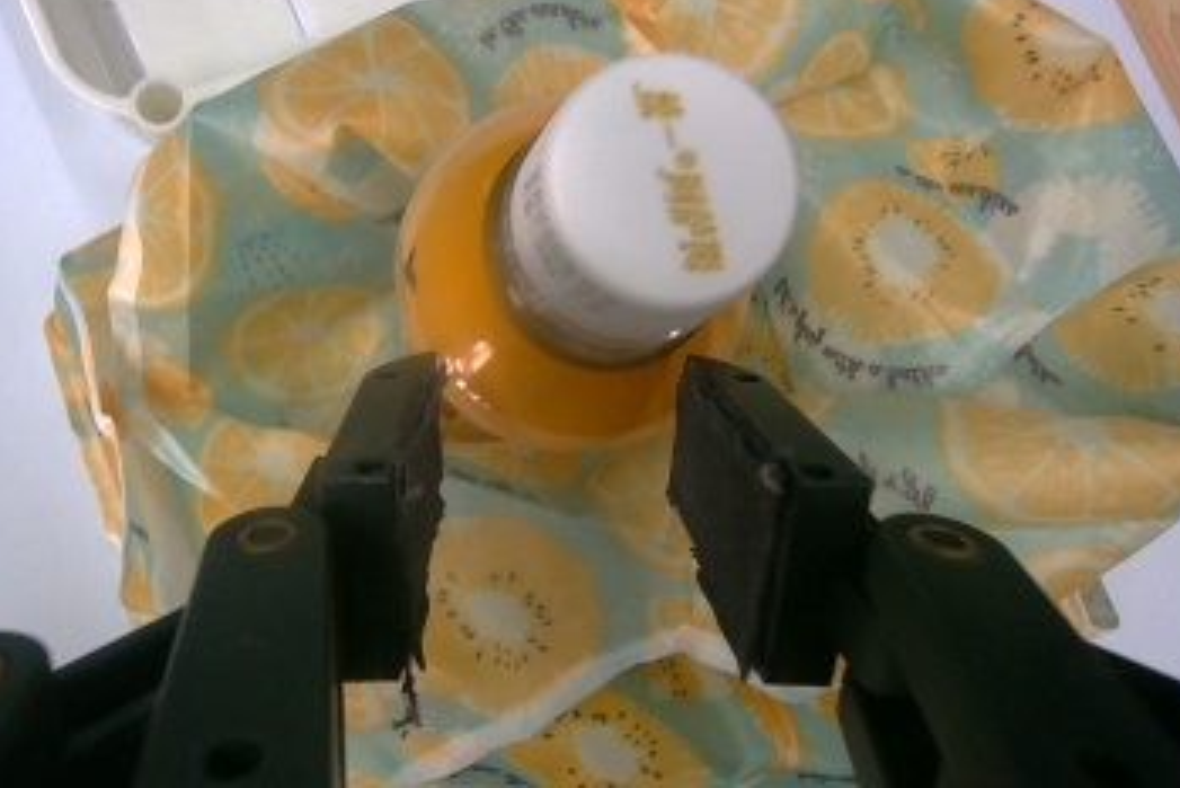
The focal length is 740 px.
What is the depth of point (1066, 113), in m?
0.18
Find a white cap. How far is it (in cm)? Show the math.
Location: (657, 180)
Edge pixels: (566, 101), (716, 309)
Apparent size = √((716 − 566)² + (309 − 101)²) = 256 px
True size ≈ 2.8 cm
Distance from the camera = focal length × true size ÷ apparent size = 740 × 2.8 ÷ 256 = 8.1 cm
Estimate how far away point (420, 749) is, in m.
0.18
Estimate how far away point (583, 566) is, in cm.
16.9
